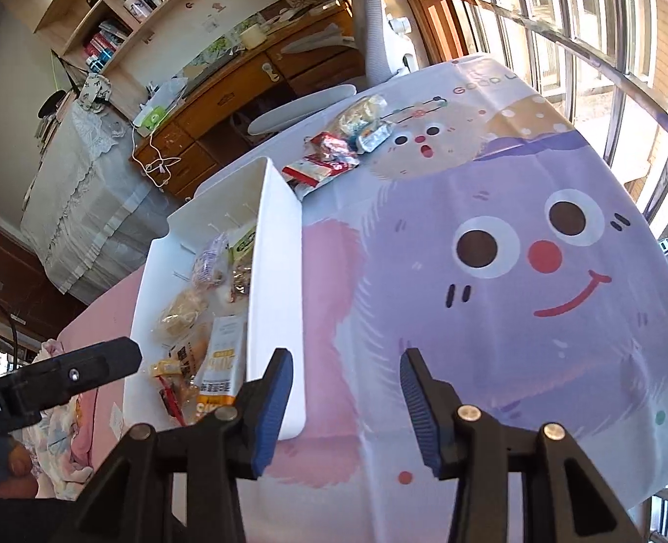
Prompt: Less than 150 mm from the camera: is that where the point at (160, 397) is? Yes or no?
Response: no

Prompt: Find the distance between the point at (538, 399) and the camera. Tell me briefly.
Response: About 176 mm from the camera.

Prompt: The point at (153, 151) closer than 2800 mm to the lens? Yes or no?
Response: yes

Prompt: Please compare the point at (378, 339) and the point at (427, 390) and say which is nearer to the camera. Tell me briefly.
Response: The point at (427, 390), it seems.

